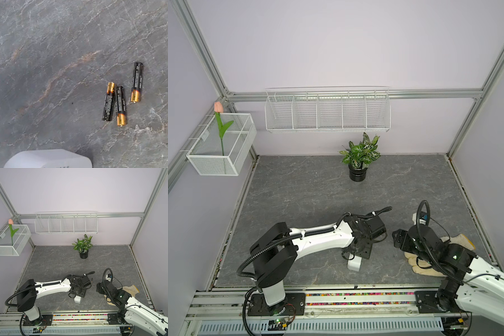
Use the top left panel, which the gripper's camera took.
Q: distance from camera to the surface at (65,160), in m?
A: That's 0.22 m.
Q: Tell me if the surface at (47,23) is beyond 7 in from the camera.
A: yep
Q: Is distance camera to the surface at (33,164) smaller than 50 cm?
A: yep
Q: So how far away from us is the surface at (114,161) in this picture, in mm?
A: The camera is 233 mm from the surface at (114,161).
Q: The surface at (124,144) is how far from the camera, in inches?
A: The surface at (124,144) sits about 9 in away.
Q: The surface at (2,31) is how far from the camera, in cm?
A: Maybe 47 cm.
